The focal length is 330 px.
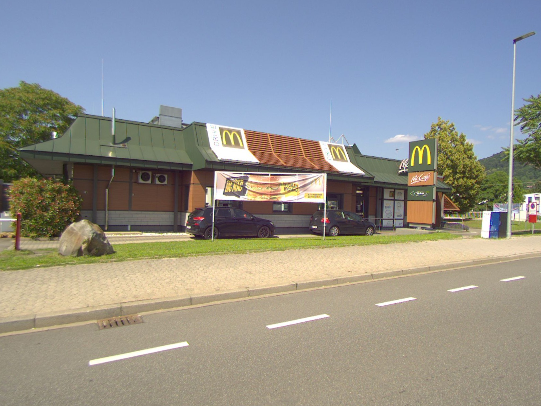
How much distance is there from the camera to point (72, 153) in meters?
13.8

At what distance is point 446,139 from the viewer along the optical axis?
40747 mm

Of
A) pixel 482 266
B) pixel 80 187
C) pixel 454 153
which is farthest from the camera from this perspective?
pixel 454 153

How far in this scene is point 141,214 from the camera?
16.9m

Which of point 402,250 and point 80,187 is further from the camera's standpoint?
point 80,187

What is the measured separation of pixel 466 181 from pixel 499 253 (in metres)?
34.1

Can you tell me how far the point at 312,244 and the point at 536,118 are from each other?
19.5 metres

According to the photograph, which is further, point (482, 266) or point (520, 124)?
point (520, 124)

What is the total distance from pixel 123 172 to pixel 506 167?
60.8 feet

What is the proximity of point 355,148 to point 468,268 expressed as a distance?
1750 cm

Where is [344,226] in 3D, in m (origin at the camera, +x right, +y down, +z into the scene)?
(4.16, 1.25, 18.75)

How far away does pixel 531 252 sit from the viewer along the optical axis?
10.8 metres

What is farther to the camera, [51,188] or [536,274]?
[51,188]

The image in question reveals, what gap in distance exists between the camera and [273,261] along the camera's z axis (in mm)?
7950

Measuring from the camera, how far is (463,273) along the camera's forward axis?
769 centimetres

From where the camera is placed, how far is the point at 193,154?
631 inches

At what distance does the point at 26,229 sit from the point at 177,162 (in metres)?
6.59

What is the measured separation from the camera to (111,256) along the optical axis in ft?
24.4

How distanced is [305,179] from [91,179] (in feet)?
33.1

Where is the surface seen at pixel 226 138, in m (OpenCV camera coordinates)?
(-2.19, -3.09, 16.77)

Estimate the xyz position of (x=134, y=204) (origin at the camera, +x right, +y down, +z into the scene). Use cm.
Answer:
(-679, 9, 1674)

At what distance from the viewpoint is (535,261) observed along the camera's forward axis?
9.41 m

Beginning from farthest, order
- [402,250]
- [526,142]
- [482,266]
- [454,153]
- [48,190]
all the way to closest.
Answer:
[454,153], [526,142], [48,190], [402,250], [482,266]
